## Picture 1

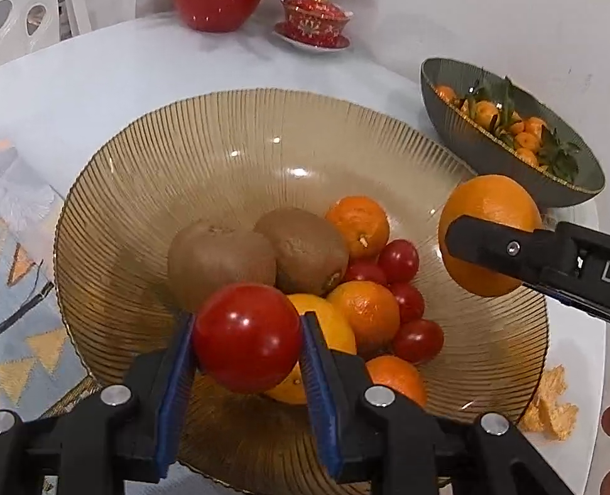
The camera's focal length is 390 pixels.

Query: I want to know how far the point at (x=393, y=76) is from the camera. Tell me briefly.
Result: Approximately 56 cm.
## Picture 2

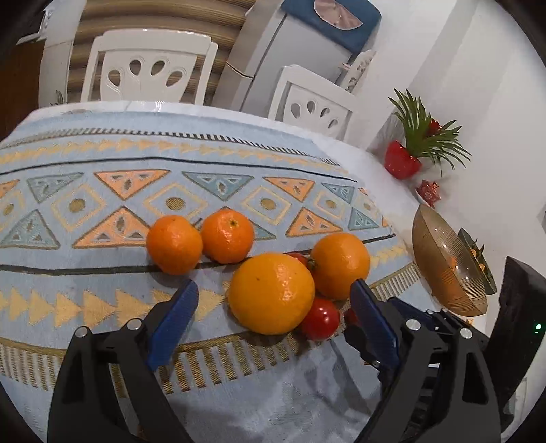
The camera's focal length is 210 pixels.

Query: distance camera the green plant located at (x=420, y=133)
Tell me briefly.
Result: 56 cm, roughly.
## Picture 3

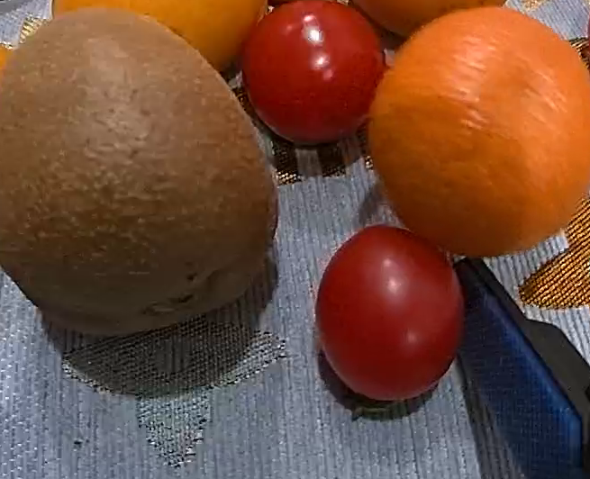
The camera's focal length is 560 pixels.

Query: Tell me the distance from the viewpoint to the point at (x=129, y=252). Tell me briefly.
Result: 7 cm.
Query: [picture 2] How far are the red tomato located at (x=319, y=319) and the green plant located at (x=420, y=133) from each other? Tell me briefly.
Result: Approximately 75 cm.
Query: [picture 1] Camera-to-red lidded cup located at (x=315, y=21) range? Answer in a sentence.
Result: That's 48 cm.
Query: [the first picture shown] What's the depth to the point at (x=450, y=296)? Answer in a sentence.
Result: The depth is 25 cm.
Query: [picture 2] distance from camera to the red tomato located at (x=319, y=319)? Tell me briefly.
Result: Somewhere near 14 cm.
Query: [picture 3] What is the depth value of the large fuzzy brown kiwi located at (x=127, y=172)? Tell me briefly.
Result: Around 7 cm.
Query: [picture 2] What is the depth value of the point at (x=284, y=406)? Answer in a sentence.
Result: I'd estimate 10 cm.
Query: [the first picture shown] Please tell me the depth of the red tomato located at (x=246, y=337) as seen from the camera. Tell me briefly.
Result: 10 cm.
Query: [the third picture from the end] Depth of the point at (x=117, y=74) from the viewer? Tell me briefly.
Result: Maybe 39 cm.
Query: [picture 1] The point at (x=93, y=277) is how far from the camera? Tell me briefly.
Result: Depth: 17 cm.
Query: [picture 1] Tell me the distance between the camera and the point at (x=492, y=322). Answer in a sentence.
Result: It's about 22 cm away.
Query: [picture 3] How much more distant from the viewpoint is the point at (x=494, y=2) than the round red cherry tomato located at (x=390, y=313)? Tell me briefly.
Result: Roughly 3 cm.
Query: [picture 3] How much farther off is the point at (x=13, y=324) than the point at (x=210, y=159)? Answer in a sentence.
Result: I'd say 4 cm.
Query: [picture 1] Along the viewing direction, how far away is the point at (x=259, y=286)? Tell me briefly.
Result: Around 11 cm.
